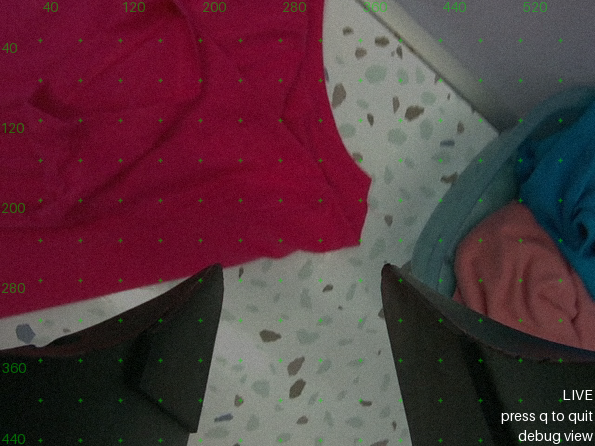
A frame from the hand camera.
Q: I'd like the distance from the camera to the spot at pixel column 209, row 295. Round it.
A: About 5 inches.
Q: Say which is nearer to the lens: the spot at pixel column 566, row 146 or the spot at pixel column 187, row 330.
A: The spot at pixel column 187, row 330.
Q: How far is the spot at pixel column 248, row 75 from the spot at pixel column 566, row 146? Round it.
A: About 10 inches.
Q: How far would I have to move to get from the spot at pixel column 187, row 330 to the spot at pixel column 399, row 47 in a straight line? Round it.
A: About 12 inches.
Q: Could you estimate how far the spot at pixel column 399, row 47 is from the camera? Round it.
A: About 13 inches.
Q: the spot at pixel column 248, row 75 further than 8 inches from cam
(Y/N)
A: Y.
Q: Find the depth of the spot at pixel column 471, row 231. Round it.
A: About 14 inches.
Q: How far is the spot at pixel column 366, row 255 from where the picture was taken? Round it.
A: About 13 inches.
